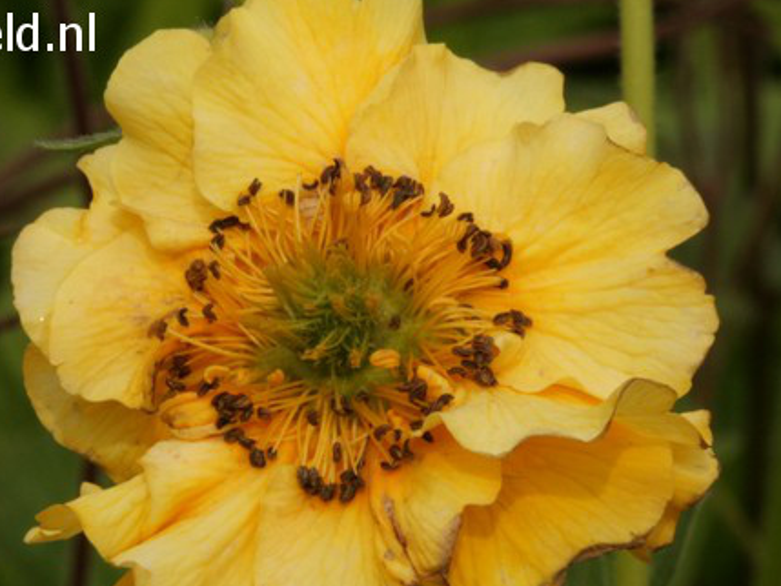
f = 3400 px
- i wonder if the flower center seen at <335, 324> is wider than 4cm
= no
- Next, the distance between the yellow flower seen at <354, 341> and the yellow petal seen at <543, 528>. Report lengths in cm. Digits only.
= 1.8
